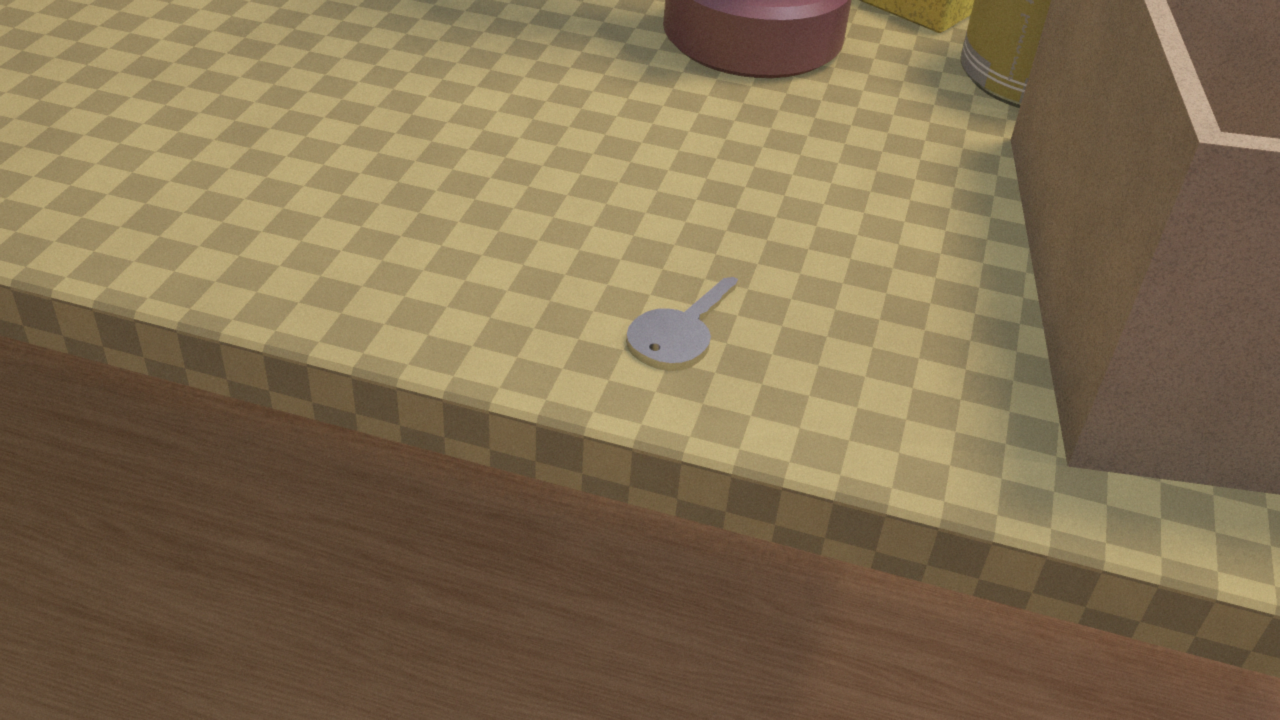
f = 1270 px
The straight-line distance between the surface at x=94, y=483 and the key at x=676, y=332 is one hundred seventeen centimetres.
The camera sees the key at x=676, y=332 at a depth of forty-four centimetres.
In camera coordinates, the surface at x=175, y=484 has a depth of one hundred forty-three centimetres.
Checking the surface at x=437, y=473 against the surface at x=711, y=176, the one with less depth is the surface at x=711, y=176.
